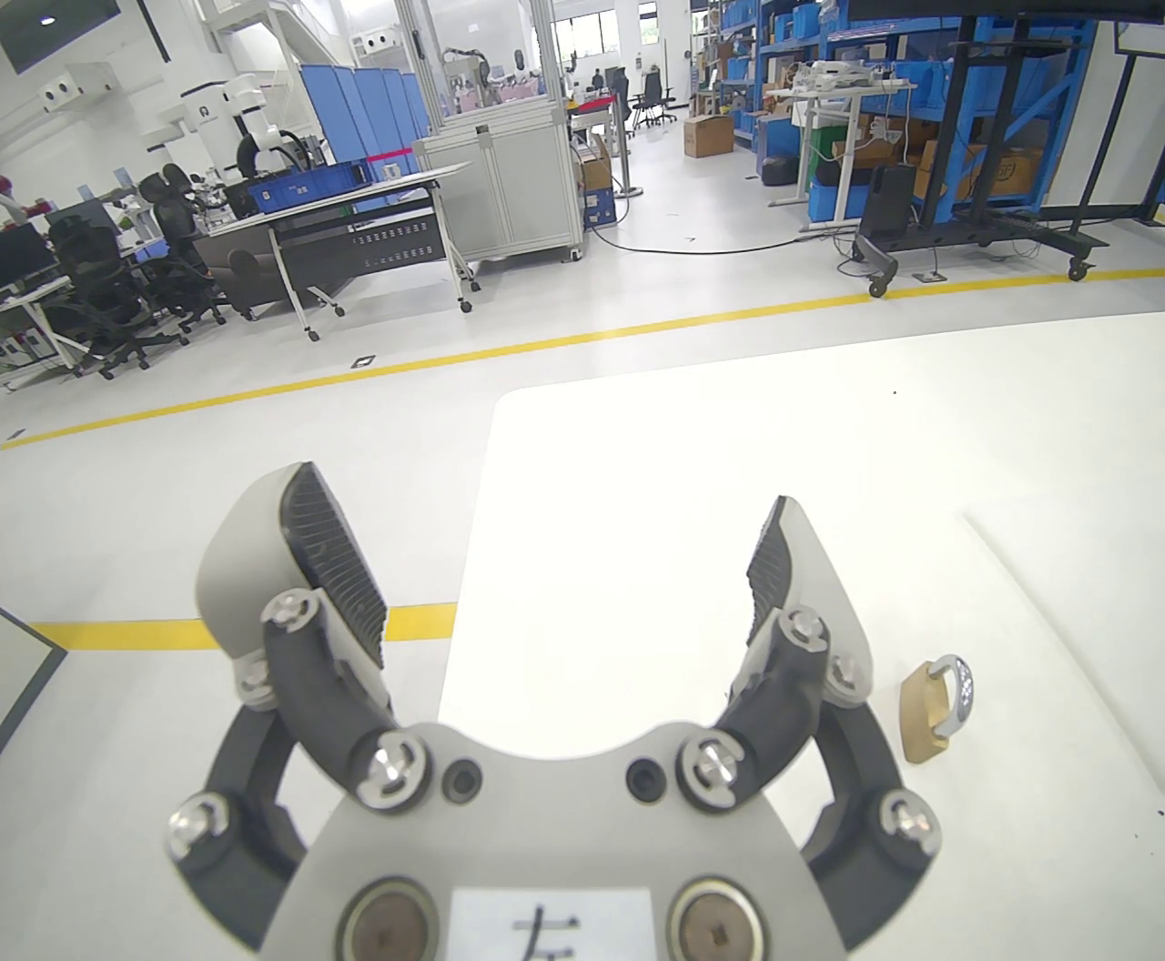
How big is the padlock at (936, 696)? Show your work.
Real size ≈ 4.6 cm
Endpoints: (936, 661), (936, 754)
Size in the image = 754 − 661 = 93 px
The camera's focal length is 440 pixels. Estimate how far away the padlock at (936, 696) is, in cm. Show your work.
Depth = focal length × real size ÷ size in the image = 440 × 4.6 ÷ 93 = 21.8 cm
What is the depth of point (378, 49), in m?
3.851
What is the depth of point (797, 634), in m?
0.082
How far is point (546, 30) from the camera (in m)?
2.189
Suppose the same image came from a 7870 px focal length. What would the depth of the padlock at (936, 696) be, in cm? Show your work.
Depth = focal length × real size ÷ size in the image = 7870 × 4.6 ÷ 93 = 389.3 cm
